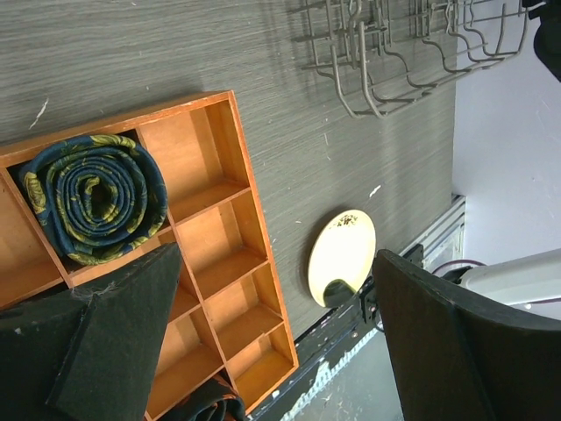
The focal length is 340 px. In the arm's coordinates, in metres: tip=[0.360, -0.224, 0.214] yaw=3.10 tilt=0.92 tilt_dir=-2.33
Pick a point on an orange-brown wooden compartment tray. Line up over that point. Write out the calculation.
Orange-brown wooden compartment tray: at (211, 158)
Where the gripper would land: (147, 196)
Offset right in the picture ≈ 0.083 m
Offset up in the picture ≈ 0.021 m
Picture right, in the arm's axes = (cos(yaw), sin(yaw)) = (cos(3.10), sin(3.10)) = (-0.999, 0.042)
Picture up, in the arm's axes = (-sin(yaw), cos(yaw)) = (-0.042, -0.999)
Move = offset right · picture right + offset up · picture up = 0.083 · (-0.999, 0.042) + 0.021 · (-0.042, -0.999) = (-0.084, -0.017) m
Target = tip + move = (0.360, -0.224) + (-0.084, -0.017) = (0.276, -0.241) m
Distance to move = √((-0.084)² + (-0.017)²) = 0.086 m
Lined up already (within 0.02 m)? 0.086 ≥ 0.02, so no
